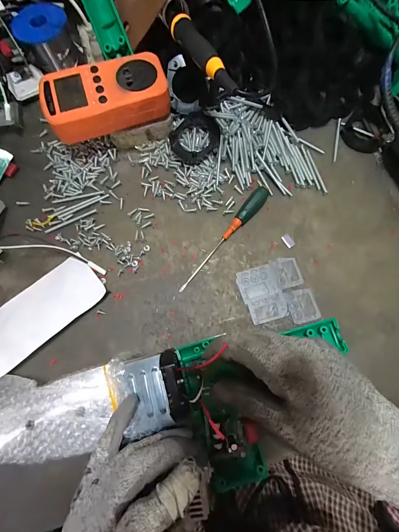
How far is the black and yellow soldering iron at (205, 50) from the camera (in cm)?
26.0
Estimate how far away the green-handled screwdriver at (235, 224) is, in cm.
29.2
